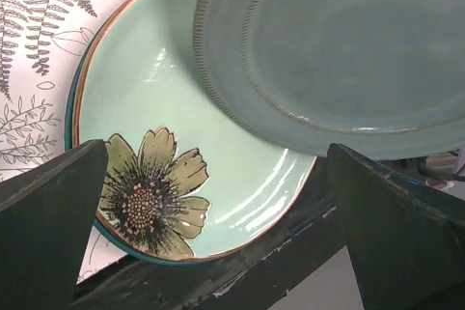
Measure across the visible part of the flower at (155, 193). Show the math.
Physical size ≈ 7.9 cm
Edges: (150, 254), (162, 128)
Apparent size = √((162 - 150)² + (254 - 128)²) = 127 px
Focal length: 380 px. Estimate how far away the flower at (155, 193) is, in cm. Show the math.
Distance from the camera = focal length × physical size / apparent size = 380 × 7.9 / 127 = 23.6 cm
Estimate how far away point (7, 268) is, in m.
0.082
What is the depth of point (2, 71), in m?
0.203
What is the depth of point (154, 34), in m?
0.215
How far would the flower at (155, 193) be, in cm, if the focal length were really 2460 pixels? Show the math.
Distance from the camera = focal length × physical size / apparent size = 2460 × 7.9 / 127 = 153.0 cm
